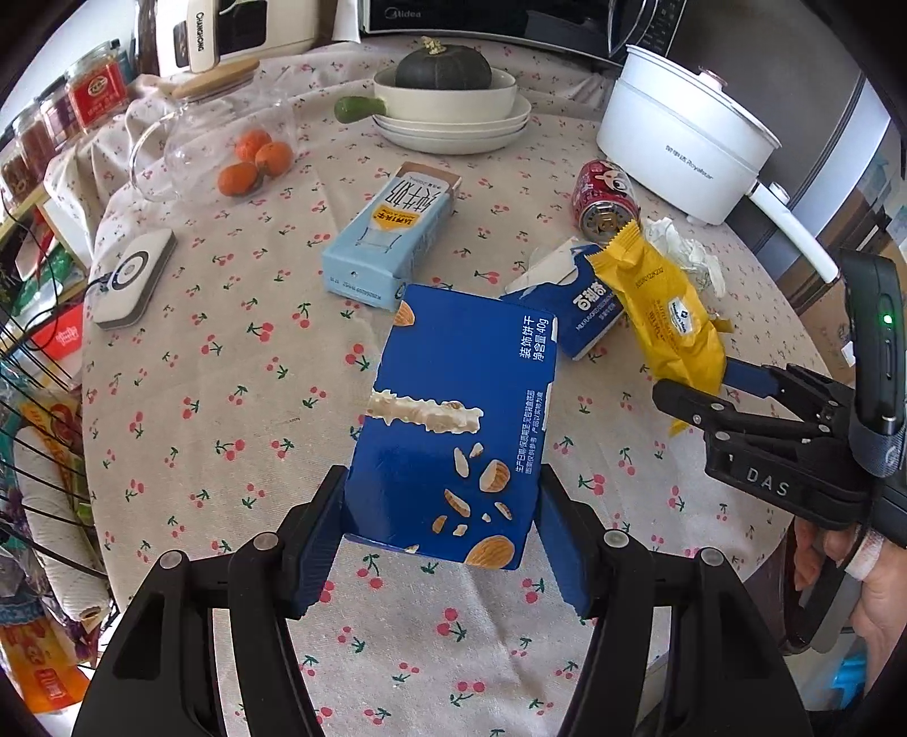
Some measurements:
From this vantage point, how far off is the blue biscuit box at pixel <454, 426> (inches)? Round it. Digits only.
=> 4
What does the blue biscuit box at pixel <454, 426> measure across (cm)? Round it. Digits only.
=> 6
